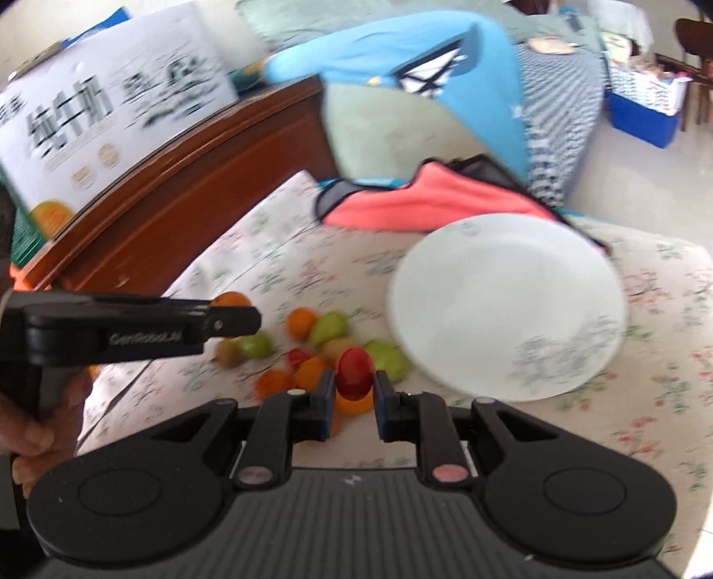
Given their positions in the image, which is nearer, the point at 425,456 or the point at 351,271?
the point at 425,456

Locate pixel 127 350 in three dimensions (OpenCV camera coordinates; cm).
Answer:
(-8.4, 1.9, 10.3)

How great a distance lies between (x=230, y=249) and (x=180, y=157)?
0.443 ft

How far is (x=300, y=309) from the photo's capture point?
0.940 feet

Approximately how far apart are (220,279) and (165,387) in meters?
0.15

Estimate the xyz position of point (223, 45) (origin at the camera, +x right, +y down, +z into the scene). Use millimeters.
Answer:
(-306, -610, 575)

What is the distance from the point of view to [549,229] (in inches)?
11.00

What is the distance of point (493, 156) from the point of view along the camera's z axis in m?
0.35

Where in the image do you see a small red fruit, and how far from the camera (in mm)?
[354,368], 138 mm

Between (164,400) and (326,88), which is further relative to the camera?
(326,88)

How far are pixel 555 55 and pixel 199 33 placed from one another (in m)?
1.35

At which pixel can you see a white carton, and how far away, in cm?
(112, 98), 26.6 cm

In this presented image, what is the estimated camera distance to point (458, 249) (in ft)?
1.00

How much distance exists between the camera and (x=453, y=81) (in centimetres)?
30.9

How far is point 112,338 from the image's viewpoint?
0.323ft

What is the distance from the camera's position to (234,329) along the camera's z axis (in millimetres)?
150

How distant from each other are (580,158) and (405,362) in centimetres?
89.1

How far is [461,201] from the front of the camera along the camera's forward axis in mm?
334
